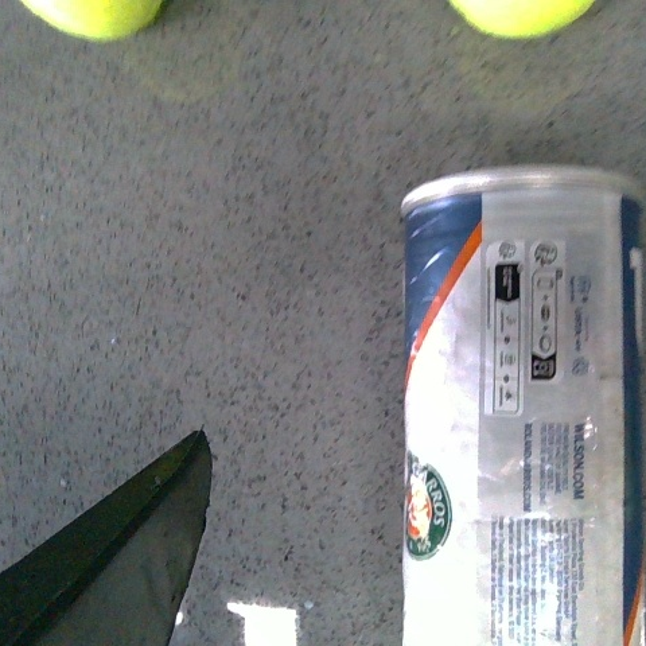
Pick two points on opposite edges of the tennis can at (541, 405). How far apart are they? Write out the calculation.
Actual size ≈ 6.4 cm
Opposite edges: (406, 406), (639, 405)
Size in the image = √((639 − 406)² + (406 − 405)²) = 233 px
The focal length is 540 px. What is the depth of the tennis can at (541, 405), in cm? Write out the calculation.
Depth = focal length × actual size / size in the image = 540 × 6.4 / 233 = 14.8 cm
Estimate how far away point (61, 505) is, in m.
0.266
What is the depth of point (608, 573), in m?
0.137
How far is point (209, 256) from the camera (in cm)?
24.7
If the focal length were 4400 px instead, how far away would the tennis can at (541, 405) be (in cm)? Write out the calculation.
Depth = focal length × actual size / size in the image = 4400 × 6.4 / 233 = 120.9 cm
